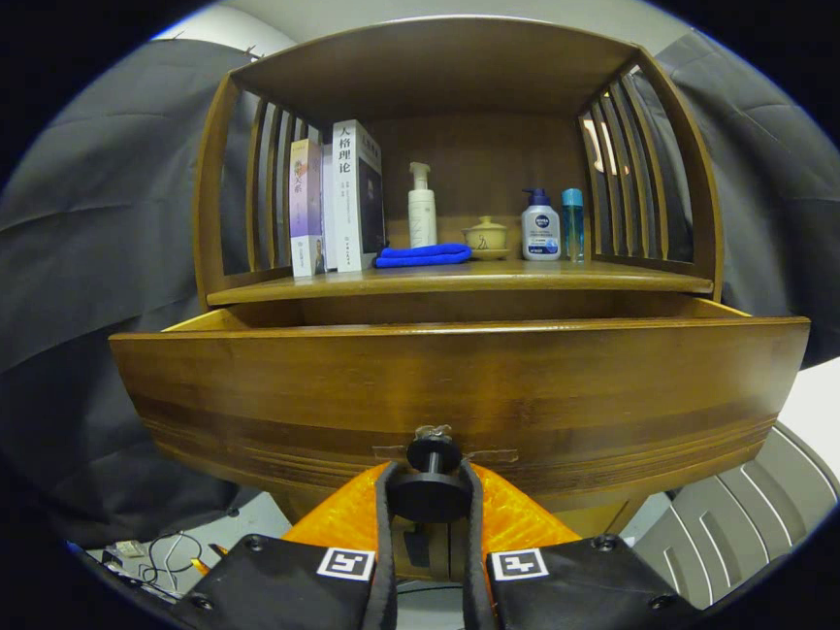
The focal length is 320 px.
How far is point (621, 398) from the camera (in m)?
0.144
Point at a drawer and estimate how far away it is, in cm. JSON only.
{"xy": [607, 390], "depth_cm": 14.3}
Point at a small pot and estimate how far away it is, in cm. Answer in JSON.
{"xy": [487, 235], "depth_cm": 46.6}
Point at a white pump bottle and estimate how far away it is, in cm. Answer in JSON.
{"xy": [422, 209], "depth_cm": 45.3}
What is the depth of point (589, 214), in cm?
51.0
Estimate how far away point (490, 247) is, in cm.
47.5
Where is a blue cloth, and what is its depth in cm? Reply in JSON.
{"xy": [439, 254], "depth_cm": 42.8}
